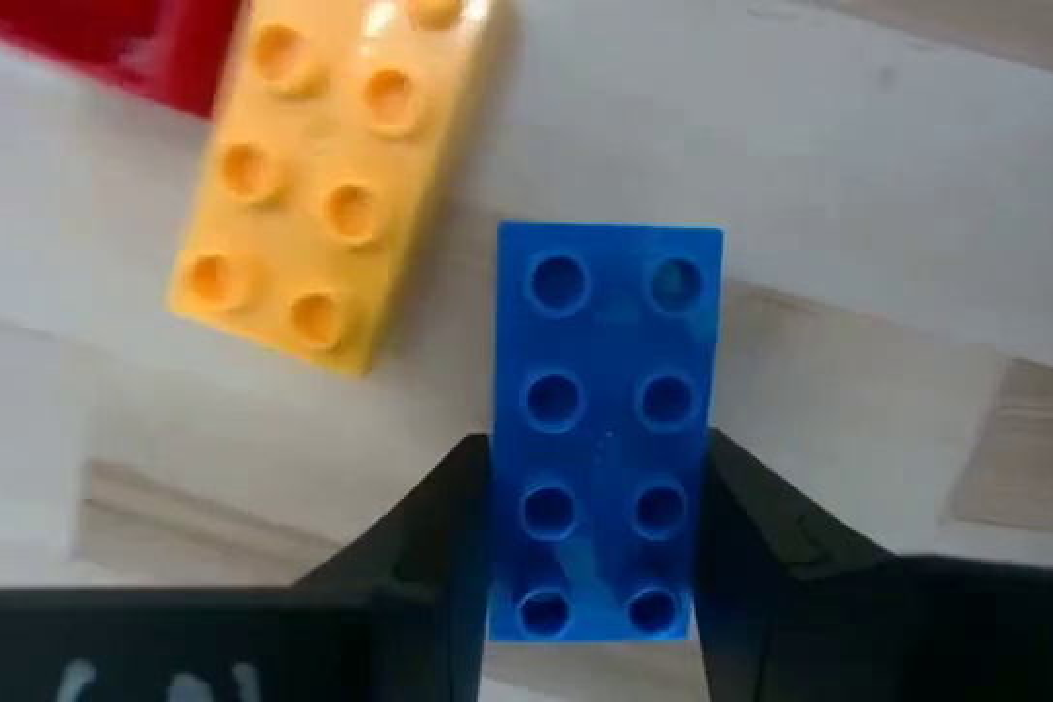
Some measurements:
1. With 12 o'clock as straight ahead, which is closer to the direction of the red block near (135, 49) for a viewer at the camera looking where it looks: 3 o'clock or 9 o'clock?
9 o'clock
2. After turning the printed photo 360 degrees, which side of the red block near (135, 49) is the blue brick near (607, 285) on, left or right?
Right
